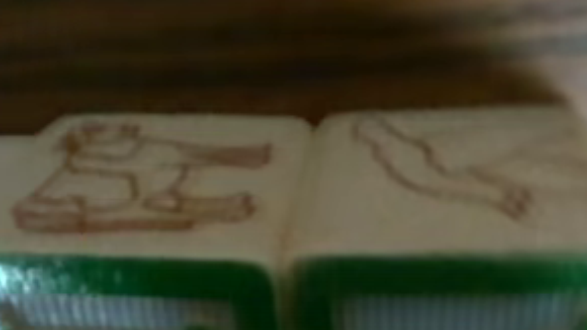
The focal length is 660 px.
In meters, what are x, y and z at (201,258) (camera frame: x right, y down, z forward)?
(-0.007, 0.007, 0.049)

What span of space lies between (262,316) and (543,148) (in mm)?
33

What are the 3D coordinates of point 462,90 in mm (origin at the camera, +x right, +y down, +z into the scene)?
(20, -9, 75)

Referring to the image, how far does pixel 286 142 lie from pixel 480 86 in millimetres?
24

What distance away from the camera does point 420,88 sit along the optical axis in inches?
2.99

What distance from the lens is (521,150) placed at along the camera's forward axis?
0.205ft

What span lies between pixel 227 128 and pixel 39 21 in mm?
25

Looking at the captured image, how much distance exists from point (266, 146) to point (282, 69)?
0.012m

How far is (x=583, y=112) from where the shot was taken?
0.074 metres

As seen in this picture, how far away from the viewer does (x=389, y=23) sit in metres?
0.074

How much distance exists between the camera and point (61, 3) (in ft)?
0.256

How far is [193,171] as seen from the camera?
6.4 cm

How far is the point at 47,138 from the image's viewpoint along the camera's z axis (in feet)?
0.254

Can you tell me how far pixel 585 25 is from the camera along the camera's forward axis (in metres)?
0.071

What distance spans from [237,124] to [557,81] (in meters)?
0.037

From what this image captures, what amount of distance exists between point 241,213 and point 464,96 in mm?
34

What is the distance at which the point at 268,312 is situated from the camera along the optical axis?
5.0cm

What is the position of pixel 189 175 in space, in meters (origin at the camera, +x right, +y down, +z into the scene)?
(-0.010, 0.001, 0.063)
